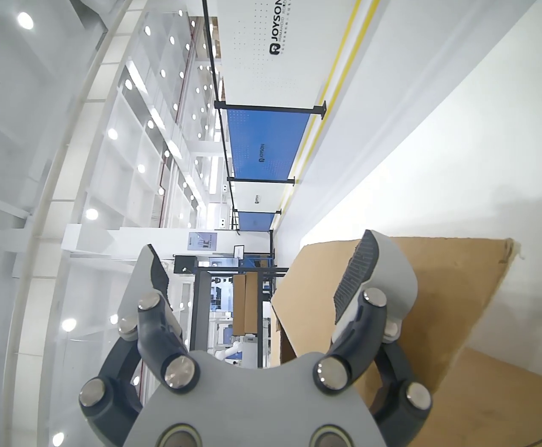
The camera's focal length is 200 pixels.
Work out how far the spot at pixel (x=280, y=122) is from the camera's viewpoint. Give it in cm.
Answer: 231 cm.
Depth to the spot at pixel (x=71, y=118), please. Give it in cm.
Answer: 318 cm.
Is the spot at pixel (x=358, y=311) at a shallower depth than the spot at pixel (x=259, y=38)?
Answer: Yes.
Please verify whether the lens is less than 400 cm from the spot at pixel (x=301, y=84).
Answer: Yes.
Let me know the depth of the spot at pixel (x=305, y=97). Give it in cm.
Answer: 206 cm.
Where along the depth axis is the spot at pixel (x=276, y=380), counting from the camera? Give it in cm.
Answer: 6 cm.
From the spot at pixel (x=259, y=38), how far is the spot at pixel (x=358, y=311)? Give it in cm.
Answer: 210 cm.
